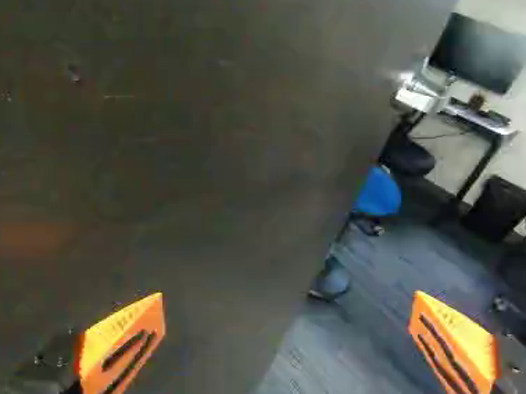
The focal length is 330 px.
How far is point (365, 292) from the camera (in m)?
1.61
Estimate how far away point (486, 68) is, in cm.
228.9
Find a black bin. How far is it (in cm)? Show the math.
Pixel: (504, 204)
Edges: (485, 238), (517, 186)
Apparent span = sqrt((517 - 485)^2 + (238 - 186)^2) = 61 px
Actual span: about 42.0 cm
Depth = focal length * actual span / apparent span = 330 * 42.0 / 61 = 227.2 cm
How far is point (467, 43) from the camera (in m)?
2.30
